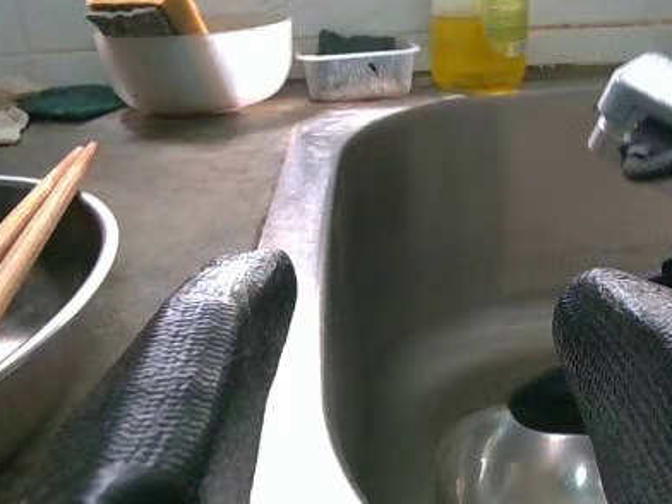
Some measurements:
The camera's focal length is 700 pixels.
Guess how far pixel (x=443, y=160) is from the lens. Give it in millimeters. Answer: Roughly 478 mm.
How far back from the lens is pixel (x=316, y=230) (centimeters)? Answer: Roughly 27.9 cm from the viewpoint.
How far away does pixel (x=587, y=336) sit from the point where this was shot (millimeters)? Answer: 94 mm.
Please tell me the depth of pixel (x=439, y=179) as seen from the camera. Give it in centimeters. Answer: 47.7 cm from the camera.
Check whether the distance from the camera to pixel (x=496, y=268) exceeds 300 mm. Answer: yes
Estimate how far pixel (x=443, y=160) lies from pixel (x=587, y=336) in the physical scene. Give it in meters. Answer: I get 0.394 m.
